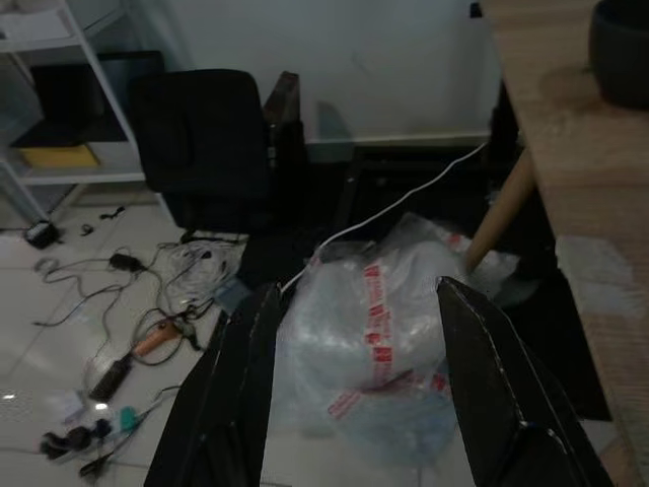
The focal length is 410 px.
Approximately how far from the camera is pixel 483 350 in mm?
80

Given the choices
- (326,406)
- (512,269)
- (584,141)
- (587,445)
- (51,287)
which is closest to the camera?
(587,445)

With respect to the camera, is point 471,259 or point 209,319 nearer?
point 471,259

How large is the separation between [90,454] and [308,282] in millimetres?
555

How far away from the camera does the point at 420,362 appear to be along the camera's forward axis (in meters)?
0.695

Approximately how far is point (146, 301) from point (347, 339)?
2.026 feet

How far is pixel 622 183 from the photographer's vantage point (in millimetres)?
274

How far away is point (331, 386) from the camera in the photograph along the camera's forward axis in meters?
0.724

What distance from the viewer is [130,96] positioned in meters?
1.002

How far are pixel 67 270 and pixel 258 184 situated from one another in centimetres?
64.9

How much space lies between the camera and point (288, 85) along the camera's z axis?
104.1 cm

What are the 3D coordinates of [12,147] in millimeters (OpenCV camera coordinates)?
(-916, -273, 1194)

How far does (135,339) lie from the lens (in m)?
0.991

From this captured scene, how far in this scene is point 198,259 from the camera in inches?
44.77

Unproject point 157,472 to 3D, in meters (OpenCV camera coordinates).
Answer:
(-0.025, 0.034, 0.060)

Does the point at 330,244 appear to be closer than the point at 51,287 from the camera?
Yes

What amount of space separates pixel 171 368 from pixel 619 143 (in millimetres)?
916
